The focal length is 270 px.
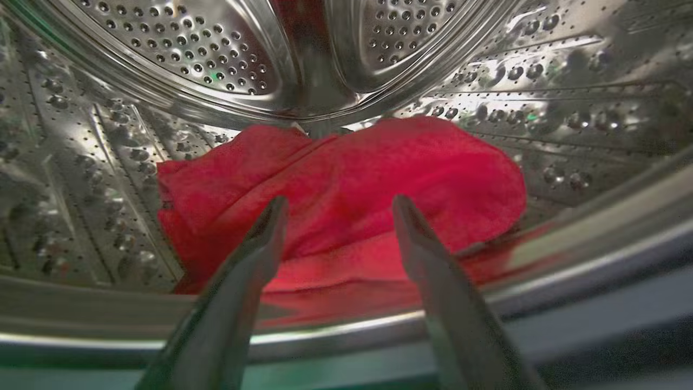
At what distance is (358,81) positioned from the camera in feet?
1.14

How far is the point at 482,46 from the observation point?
28.5 centimetres

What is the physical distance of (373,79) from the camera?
34.6 cm

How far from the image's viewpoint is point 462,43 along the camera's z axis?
11.79 inches

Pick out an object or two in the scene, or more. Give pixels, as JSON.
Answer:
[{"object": "clothes", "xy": [346, 174]}, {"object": "perforated steel drum", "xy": [216, 48]}]

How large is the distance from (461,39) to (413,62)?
5.8 cm

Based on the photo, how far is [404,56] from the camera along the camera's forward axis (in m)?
0.33

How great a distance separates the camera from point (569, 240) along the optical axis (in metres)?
0.10

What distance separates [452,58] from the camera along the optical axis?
309mm

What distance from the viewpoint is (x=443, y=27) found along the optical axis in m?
0.30

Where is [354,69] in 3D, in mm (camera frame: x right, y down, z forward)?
(12, -151, 337)

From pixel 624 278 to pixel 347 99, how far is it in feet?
1.08

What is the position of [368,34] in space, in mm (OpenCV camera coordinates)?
(28, -180, 309)
